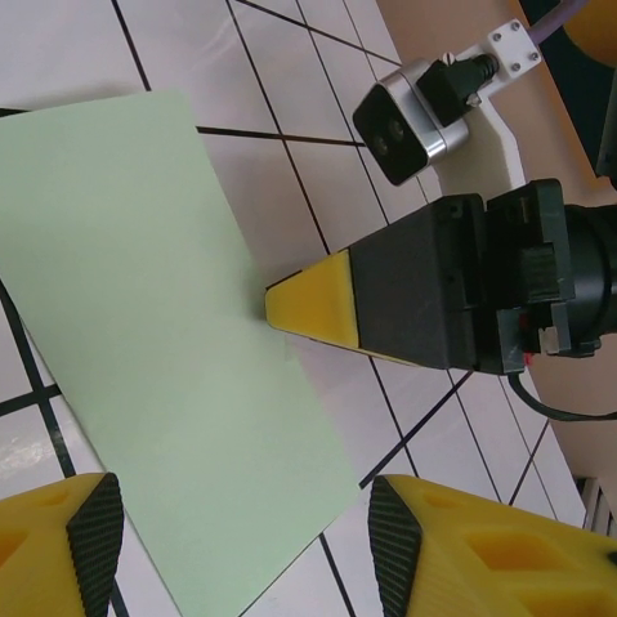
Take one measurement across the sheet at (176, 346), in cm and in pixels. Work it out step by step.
Real size: about 20.9 cm
Edge pixels: (49, 108), (291, 561)
Size in pixels = sqrt((291 - 49)^2 + (561 - 108)^2) = 514 px
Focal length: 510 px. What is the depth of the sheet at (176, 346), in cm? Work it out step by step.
Depth = focal length * real size / size in pixels = 510 * 20.9 / 514 = 20.7 cm
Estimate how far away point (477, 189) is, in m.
0.22
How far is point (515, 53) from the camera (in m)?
0.20
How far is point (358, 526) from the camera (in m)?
0.25
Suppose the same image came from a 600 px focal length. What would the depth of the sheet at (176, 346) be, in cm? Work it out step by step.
Depth = focal length * real size / size in pixels = 600 * 20.9 / 514 = 24.4 cm
